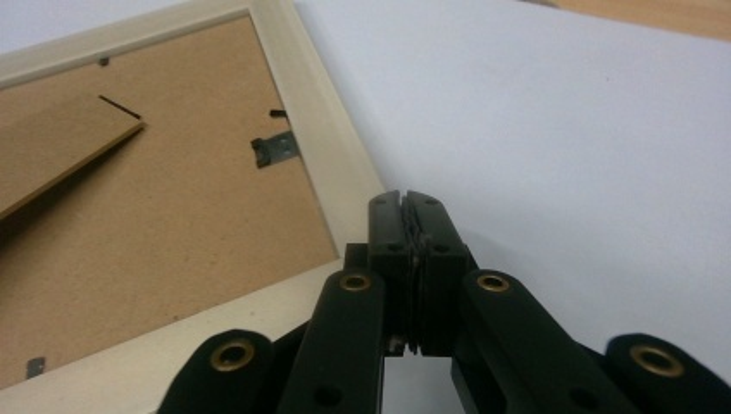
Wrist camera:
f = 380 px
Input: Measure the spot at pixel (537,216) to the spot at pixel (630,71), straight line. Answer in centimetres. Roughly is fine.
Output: Approximately 10 cm
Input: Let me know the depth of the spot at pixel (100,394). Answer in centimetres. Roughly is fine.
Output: Approximately 11 cm
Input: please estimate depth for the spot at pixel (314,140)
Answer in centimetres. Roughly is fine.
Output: Approximately 17 cm
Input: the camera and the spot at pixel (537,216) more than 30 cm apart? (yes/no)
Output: No
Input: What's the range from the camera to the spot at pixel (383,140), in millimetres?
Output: Approximately 169 mm
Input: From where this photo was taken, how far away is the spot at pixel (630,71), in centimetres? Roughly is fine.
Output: Approximately 18 cm
